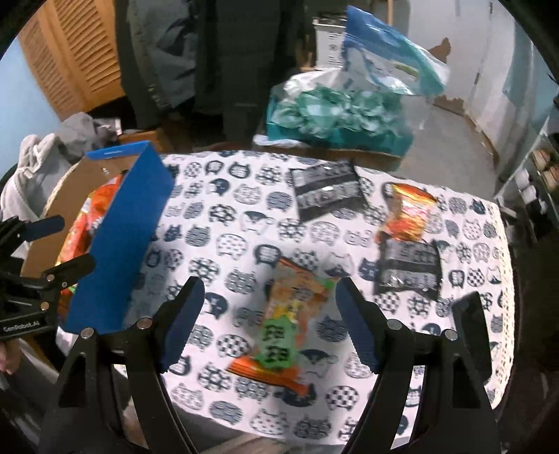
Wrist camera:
the black-and-white patterned packet at (326, 191) distance from viewpoint (metres): 0.292
closer one (the crinkled orange-red packet at (407, 213), the green label at (282, 325)): green label
point (289, 47) vs the dark foil packet at (408, 269) nearer camera: dark foil packet at (408, 269)
viewer distance to point (268, 253) (metres): 0.296
point (396, 307) distance from viewpoint (metres): 0.244
